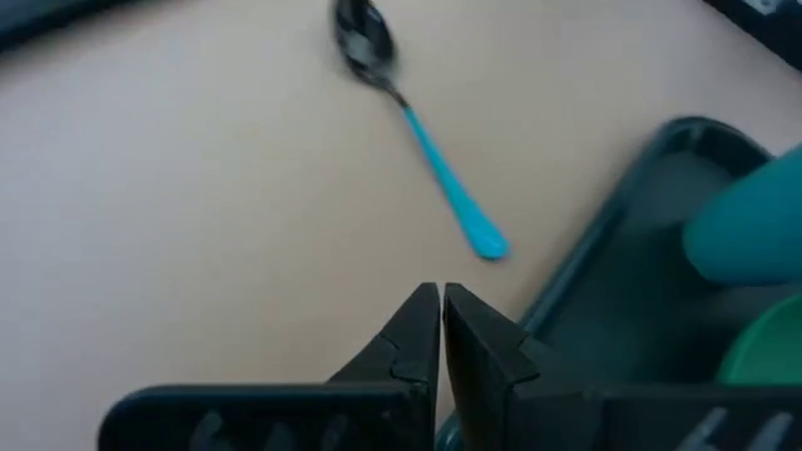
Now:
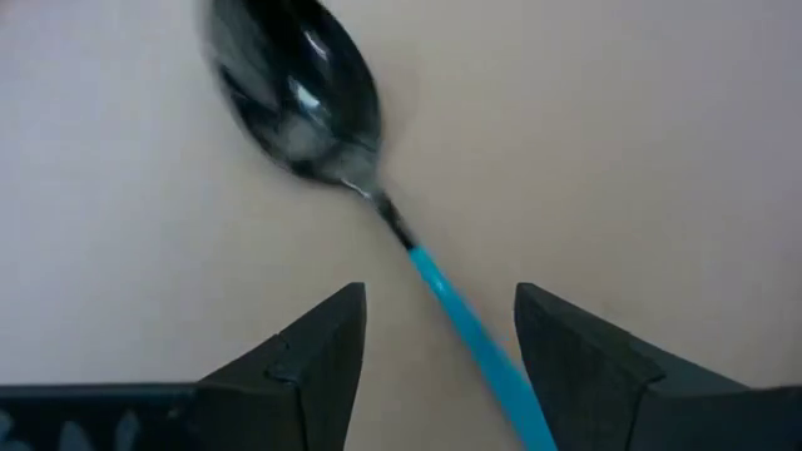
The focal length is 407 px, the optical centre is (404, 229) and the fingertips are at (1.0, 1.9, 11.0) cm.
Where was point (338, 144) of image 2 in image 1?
[381, 61]
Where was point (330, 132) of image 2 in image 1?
[374, 53]
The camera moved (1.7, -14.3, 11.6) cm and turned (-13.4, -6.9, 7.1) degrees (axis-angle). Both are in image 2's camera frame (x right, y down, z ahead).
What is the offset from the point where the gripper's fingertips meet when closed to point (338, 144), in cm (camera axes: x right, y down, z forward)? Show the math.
In image 1: (381, 61)
Lens distortion: small
With the camera's turn undone = (381, 61) rotated by (13.4, 6.9, -7.1) degrees = (401, -62)
Shift in y = -62 - 144 = -206 px
Pixels from centre = -62 - 229 = -291 px
Depth = (focal length · move down - pixels from centre · move ahead) / shift = (407 · (-14.3) - (-291) · 11.6) / (-206) = (-5820.1 - (-3375.6)) / (-206) = -2444.5 / (-206) = 11.9 cm
Right of the camera = (x - centre x) · depth / focal length = (338 - 404) · 11.9 / 407 = -1.9 cm
Down from the camera = (y - centre y) · depth / focal length = (144 - 229) · 11.9 / 407 = -2.5 cm
From the fingertips = (right, down, depth) - fingertips = (-1.9, -2.5, 11.9) - (1.0, 1.9, 11.0) = (-2.9, -4.4, 0.9) cm
If I closed now, would that point be between the fingertips? no
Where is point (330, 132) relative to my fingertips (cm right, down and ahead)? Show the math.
In image 1: (374, 53)
Lens distortion: small
With the camera's turn undone = (374, 53) rotated by (13.4, 6.9, -7.1) degrees = (391, -71)
Shift in y = -71 - 132 = -203 px
Pixels from centre = -71 - 229 = -300 px
Depth = (focal length · move down - pixels from centre · move ahead) / shift = (407 · (-14.3) - (-300) · 11.6) / (-203) = (-5820.1 - (-3480)) / (-203) = -2340.1 / (-203) = 11.5 cm
Right of the camera = (x - centre x) · depth / focal length = (330 - 404) · 11.5 / 407 = -2.1 cm
Down from the camera = (y - centre y) · depth / focal length = (132 - 229) · 11.5 / 407 = -2.7 cm
From the fingertips = (right, down, depth) - fingertips = (-2.1, -2.7, 11.5) - (1.0, 1.9, 11.0) = (-3.1, -4.6, 0.5) cm
If I closed now, would that point be between the fingertips? no
